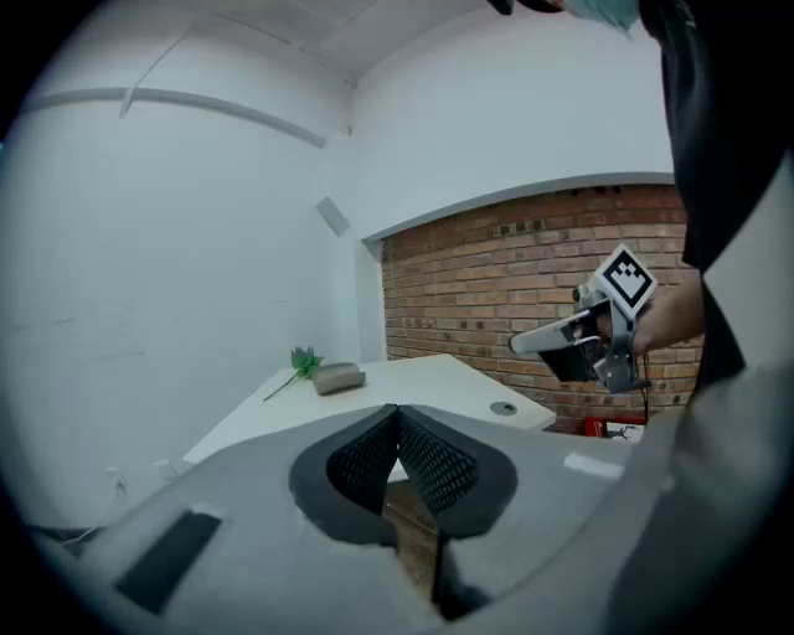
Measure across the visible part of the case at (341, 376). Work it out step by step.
True span ≈ 16.1 cm
Edges: (312, 382), (363, 372)
Apparent span = √((363 − 312)² + (382 − 372)²) = 52 px
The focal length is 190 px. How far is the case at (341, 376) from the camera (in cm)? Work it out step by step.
Depth = focal length × true span / apparent span = 190 × 16.1 / 52 = 58.8 cm
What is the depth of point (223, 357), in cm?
62.0
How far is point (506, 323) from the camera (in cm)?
72.6
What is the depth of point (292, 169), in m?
0.82
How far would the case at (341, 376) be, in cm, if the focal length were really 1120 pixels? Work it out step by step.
Depth = focal length × true span / apparent span = 1120 × 16.1 / 52 = 346.8 cm
